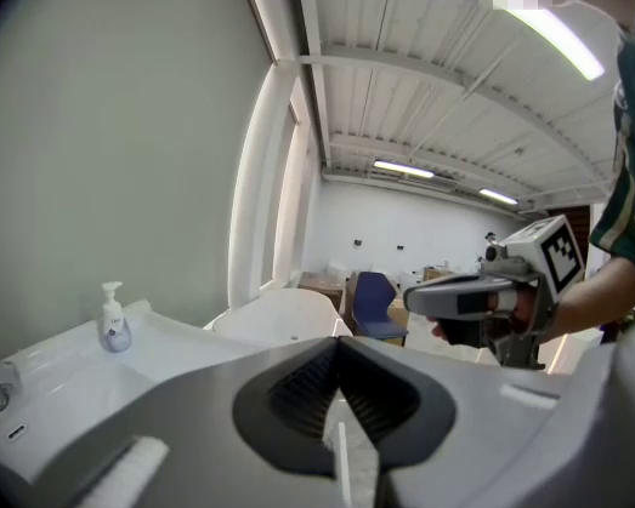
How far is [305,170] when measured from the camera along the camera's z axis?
9.128 ft

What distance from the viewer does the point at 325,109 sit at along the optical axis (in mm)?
1962

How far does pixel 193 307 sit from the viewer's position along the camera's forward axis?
3.068 ft

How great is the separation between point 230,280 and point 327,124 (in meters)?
2.40

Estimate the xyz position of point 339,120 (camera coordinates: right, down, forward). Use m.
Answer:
(0.308, -2.059, 2.437)

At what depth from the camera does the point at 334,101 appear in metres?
2.00

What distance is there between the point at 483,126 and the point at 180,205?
333.4 centimetres

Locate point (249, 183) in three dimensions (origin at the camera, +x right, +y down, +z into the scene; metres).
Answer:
(-0.491, -0.501, 1.235)

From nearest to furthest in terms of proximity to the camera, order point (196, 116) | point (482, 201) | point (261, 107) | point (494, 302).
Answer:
point (494, 302), point (196, 116), point (261, 107), point (482, 201)

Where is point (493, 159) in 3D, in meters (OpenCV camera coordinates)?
(3.045, -1.667, 2.174)

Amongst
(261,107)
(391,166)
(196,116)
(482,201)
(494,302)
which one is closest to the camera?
(494,302)

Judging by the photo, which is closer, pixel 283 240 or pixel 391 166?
pixel 283 240

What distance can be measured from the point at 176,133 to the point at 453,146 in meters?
3.54

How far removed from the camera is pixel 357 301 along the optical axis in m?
1.57

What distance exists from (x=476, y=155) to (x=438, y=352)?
10.571ft

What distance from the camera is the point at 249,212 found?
125.4 cm

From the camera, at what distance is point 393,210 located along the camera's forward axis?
12.984 ft

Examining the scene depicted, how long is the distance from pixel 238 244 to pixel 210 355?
0.98 meters

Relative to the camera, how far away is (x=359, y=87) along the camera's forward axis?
1.69 m

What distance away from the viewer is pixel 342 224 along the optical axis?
411.5cm

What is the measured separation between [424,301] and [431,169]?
419.1 cm

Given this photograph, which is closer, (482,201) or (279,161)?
(279,161)

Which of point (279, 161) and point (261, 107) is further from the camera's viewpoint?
point (279, 161)
